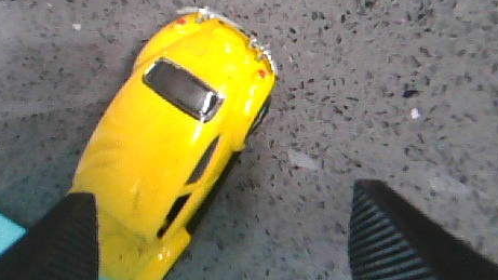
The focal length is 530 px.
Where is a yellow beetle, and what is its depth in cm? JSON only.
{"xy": [191, 101], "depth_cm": 17.0}
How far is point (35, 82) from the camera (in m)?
0.23
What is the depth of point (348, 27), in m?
0.19
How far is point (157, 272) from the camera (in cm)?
19.5
